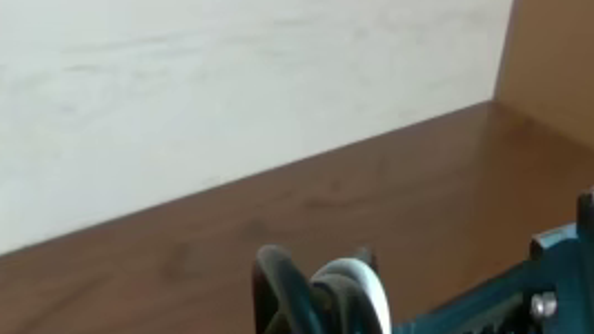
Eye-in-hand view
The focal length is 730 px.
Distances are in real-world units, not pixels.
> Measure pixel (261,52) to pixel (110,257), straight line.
225 millimetres
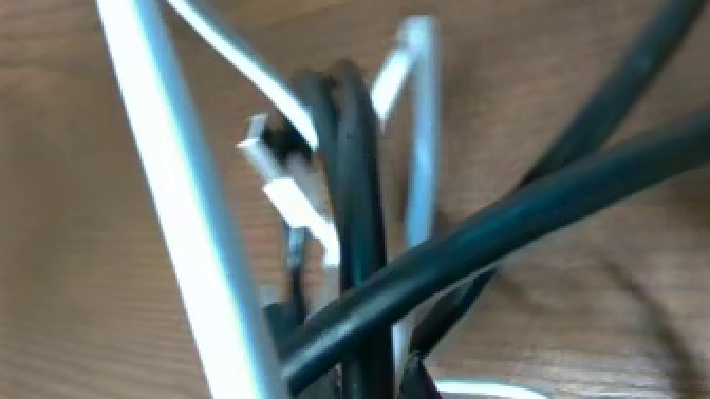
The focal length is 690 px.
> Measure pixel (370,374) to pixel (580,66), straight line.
133 millimetres
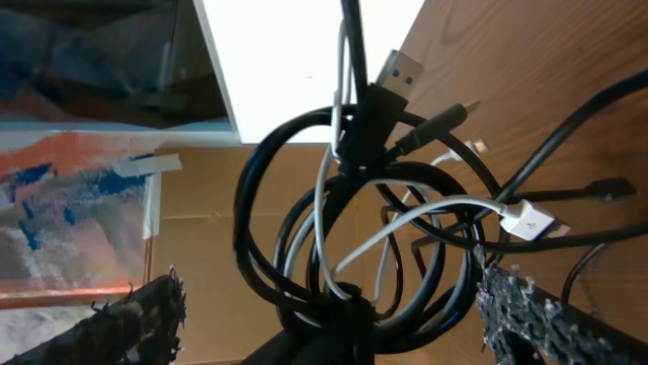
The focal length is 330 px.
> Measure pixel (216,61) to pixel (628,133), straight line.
636 millimetres
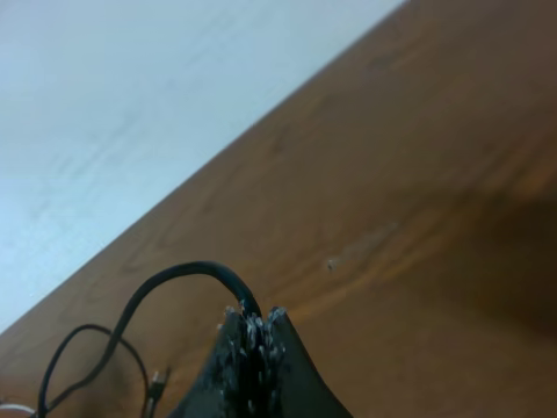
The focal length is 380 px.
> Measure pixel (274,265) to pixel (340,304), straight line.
98 millimetres
